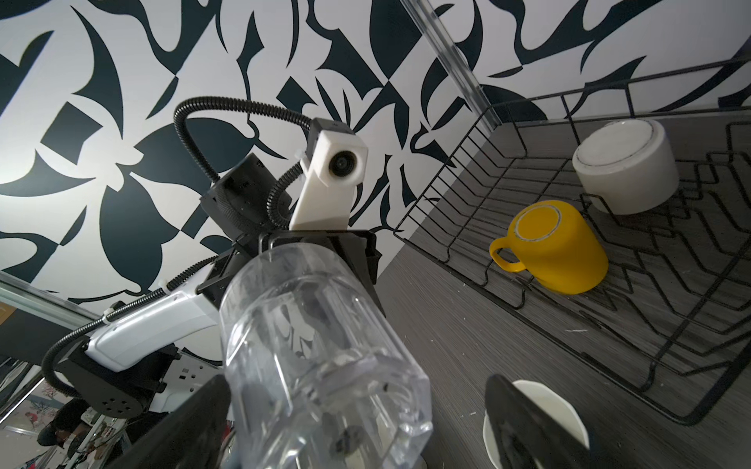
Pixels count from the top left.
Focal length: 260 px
Shift the hand to face the white mug at [626, 166]: how much over and up or down in cm? Answer in a sentence.
To aim the arm at the white mug at [626, 166], jog it 29.6 centimetres right and 2.1 centimetres up.
How far laterally do the gripper fingers have to travel to be aligned with the yellow mug at [556, 247] in cm? Answer in a sentence.
The sideways correction needed to align the end effector with the yellow mug at [556, 247] is 21.6 centimetres right.
Approach-axis distance from fingertips to the white mug at [626, 166], please. Use cm. Answer in a sentence.
Projected onto the approach axis, the distance from the fingertips to the white mug at [626, 166] comes to 23.7 centimetres.
How far in the gripper's pointing direction does the yellow mug at [556, 247] lie beyond the fingertips in cm? Answer in a sentence.
The remaining forward travel before the fingers are even with the yellow mug at [556, 247] is 19.6 centimetres.
